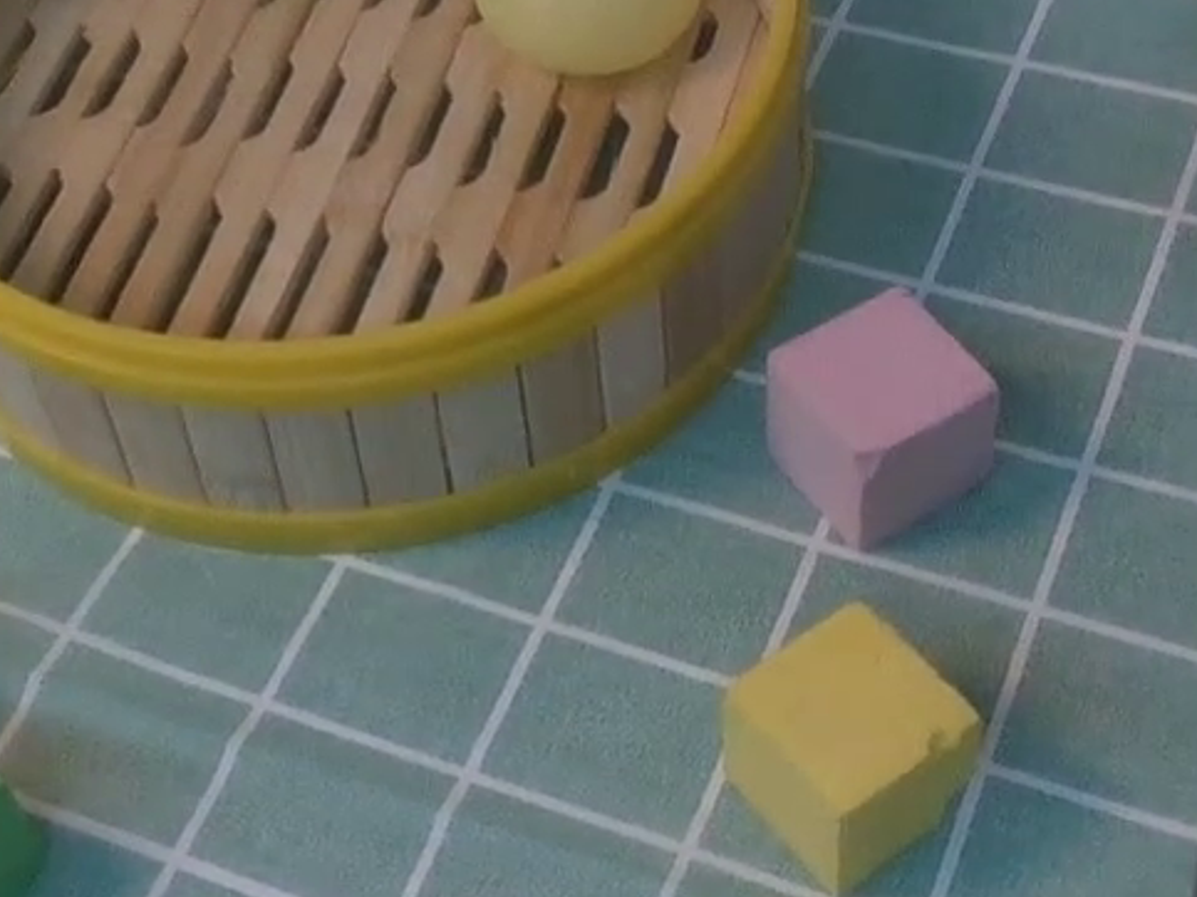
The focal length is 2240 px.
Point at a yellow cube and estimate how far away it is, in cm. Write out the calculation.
Pixel: (853, 744)
Edges: (772, 653), (927, 833)
Apparent size = √((927 - 772)² + (833 - 653)²) = 238 px
Physical size ≈ 4.6 cm
Depth = focal length · physical size / apparent size = 2240 · 4.6 / 238 = 43.3 cm
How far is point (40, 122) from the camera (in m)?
0.55
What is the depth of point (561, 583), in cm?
48.5
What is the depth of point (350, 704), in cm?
47.3
